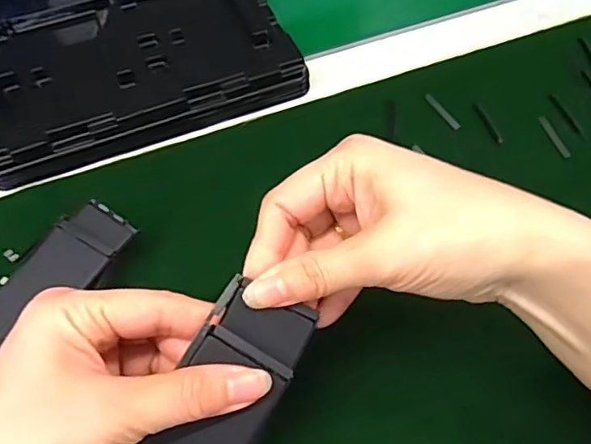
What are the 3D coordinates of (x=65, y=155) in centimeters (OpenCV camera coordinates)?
(-14.5, -4.2, 34.1)

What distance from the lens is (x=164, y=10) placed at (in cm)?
40.7

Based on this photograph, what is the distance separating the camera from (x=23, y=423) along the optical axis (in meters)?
0.173

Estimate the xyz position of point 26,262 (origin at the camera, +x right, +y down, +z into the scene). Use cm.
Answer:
(-14.7, 2.2, 29.6)

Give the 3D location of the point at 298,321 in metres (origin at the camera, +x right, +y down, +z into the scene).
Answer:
(0.001, 0.042, 0.227)

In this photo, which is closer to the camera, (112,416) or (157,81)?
(112,416)

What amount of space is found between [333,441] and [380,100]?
0.752ft

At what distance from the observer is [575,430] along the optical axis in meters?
0.244

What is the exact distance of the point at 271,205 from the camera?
0.225 meters

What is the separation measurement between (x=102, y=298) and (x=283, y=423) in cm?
11.0

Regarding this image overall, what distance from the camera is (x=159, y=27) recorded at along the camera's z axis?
1.296 feet

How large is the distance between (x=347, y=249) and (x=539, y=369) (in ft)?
0.406

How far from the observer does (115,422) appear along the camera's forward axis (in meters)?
0.184

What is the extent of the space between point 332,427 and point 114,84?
259 mm

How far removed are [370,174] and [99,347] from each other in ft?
0.403

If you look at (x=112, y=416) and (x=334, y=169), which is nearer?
(x=112, y=416)

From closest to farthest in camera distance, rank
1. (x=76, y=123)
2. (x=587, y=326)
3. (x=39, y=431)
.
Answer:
(x=39, y=431)
(x=587, y=326)
(x=76, y=123)

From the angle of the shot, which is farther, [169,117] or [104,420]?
[169,117]

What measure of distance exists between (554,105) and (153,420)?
330mm

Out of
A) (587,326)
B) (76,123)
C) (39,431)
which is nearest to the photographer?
(39,431)

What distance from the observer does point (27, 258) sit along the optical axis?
0.297 metres

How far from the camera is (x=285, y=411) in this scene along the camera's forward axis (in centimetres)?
26.2

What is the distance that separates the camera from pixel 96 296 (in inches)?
8.10
